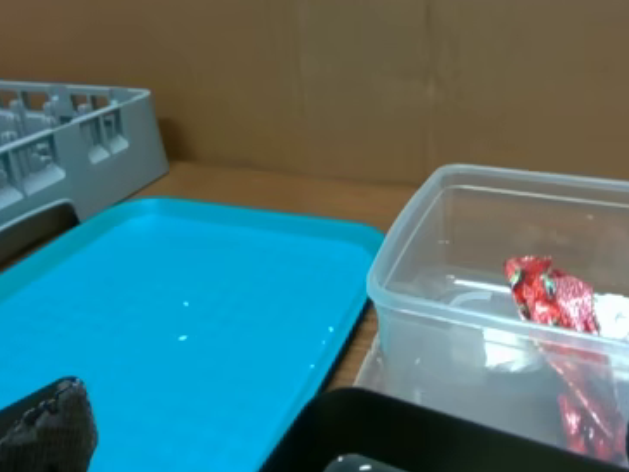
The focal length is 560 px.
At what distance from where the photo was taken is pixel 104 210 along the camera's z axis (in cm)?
63.7

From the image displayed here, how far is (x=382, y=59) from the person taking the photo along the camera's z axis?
58.8 cm

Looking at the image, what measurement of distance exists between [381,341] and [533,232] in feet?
0.609

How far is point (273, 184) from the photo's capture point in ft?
2.218

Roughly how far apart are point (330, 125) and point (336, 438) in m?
0.415

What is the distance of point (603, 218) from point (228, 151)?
0.475 metres

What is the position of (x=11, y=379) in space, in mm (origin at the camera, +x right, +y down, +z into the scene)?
(-201, 95, 395)

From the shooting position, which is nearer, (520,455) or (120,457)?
(520,455)

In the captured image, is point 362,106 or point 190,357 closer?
point 190,357

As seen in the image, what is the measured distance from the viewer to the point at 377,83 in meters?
0.604

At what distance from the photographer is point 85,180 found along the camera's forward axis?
23.72 inches

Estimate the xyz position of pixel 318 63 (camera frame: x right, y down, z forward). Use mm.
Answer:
(6, -194, 620)

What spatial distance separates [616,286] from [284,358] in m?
0.253

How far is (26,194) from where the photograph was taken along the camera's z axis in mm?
539

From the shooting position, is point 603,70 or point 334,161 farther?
point 334,161

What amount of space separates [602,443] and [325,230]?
1.049 feet

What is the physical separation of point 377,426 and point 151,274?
0.895 feet

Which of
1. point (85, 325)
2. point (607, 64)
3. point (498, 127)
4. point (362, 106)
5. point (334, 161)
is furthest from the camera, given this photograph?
point (334, 161)

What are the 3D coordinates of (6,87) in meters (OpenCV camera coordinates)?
(-0.409, -0.199, 0.764)

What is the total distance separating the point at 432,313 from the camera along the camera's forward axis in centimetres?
26.7

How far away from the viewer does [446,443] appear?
0.286m

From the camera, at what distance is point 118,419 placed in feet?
1.164

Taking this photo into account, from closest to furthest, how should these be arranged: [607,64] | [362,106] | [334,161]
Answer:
[607,64] < [362,106] < [334,161]
